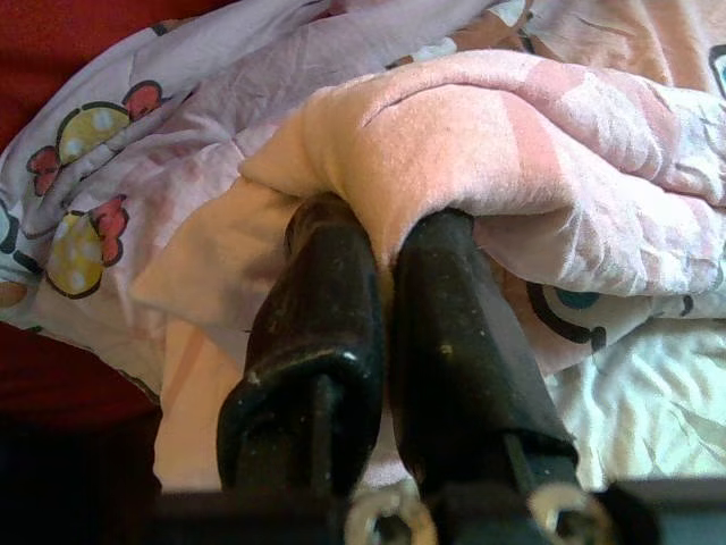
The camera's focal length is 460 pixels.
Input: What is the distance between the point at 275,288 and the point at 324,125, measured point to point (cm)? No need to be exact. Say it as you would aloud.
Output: Four centimetres
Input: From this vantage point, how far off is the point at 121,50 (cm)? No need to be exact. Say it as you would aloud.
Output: Thirty-six centimetres
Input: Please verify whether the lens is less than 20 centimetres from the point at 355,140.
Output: Yes
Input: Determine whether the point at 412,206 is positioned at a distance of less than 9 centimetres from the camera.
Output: Yes
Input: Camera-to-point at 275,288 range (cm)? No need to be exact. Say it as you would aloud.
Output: Six centimetres
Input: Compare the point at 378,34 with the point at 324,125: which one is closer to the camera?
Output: The point at 324,125
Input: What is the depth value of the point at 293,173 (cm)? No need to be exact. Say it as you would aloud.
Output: Ten centimetres
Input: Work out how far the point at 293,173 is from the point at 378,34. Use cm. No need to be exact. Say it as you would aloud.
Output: Thirty centimetres
